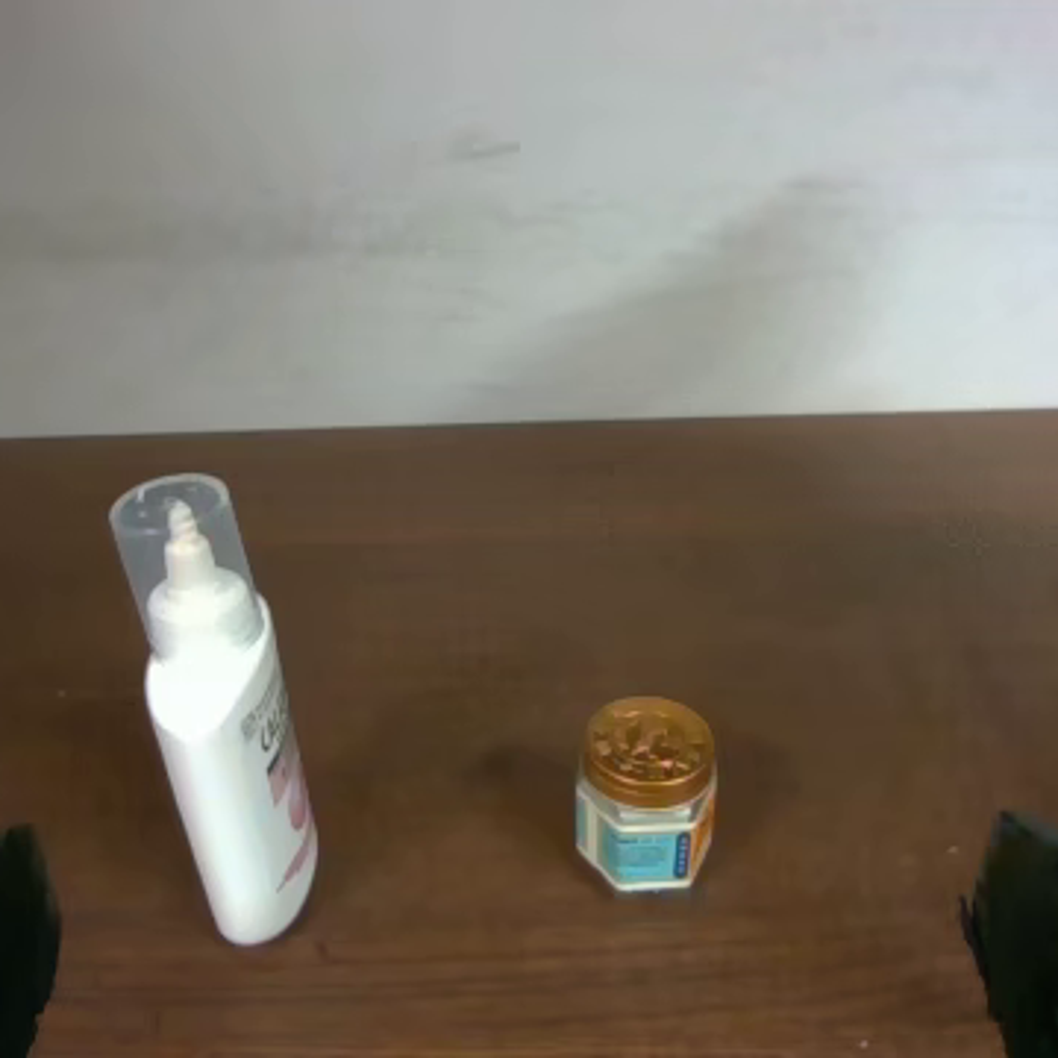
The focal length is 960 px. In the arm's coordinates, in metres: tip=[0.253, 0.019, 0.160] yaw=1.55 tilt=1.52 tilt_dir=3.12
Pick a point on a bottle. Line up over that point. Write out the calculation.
Bottle: pixel (216, 686)
Spot straight below the gripper: below the image
Offset right in the image ≈ -0.080 m
Offset up in the image ≈ 0.124 m
Image right, in the arm's axes = (cos(yaw), sin(yaw)) = (cos(1.55), sin(1.55)) = (0.021, 1.000)
Image up, in the arm's axes = (-sin(yaw), cos(yaw)) = (-1.000, 0.021)
Move = offset right × image right + offset up × image up = -0.080 × (0.021, 1.000) + 0.124 × (-1.000, 0.021) = (-0.126, -0.077) m
Goal = tip + move = (0.253, 0.019) + (-0.126, -0.077) = (0.127, -0.058) m
Distance to move = √((-0.126)² + (-0.077)²) = 0.148 m
Already lined up (within 0.02 m)? 0.148 ≥ 0.02, so no
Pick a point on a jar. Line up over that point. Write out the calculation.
Jar: pixel (648, 762)
Spot straight below the gripper: below the image
Offset right in the image ≈ 0.034 m
Offset up in the image ≈ 0.148 m
Image right, in the arm's axes = (cos(yaw), sin(yaw)) = (cos(1.55), sin(1.55)) = (0.021, 1.000)
Image up, in the arm's axes = (-sin(yaw), cos(yaw)) = (-1.000, 0.021)
Move = offset right × image right + offset up × image up = 0.034 × (0.021, 1.000) + 0.148 × (-1.000, 0.021) = (-0.147, 0.037) m
Goal = tip + move = (0.253, 0.019) + (-0.147, 0.037) = (0.106, 0.056) m
Distance to move = √((-0.147)² + 0.037²) = 0.152 m
Already lined up (within 0.02 m)? 0.152 ≥ 0.02, so no
